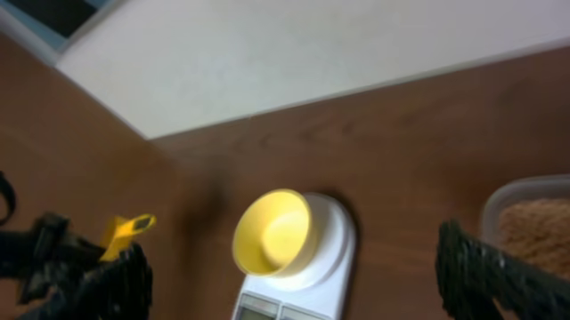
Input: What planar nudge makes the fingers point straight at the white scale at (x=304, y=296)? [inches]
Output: 1.0 to the right, then 9.5 down
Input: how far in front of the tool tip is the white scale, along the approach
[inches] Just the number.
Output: 7.4
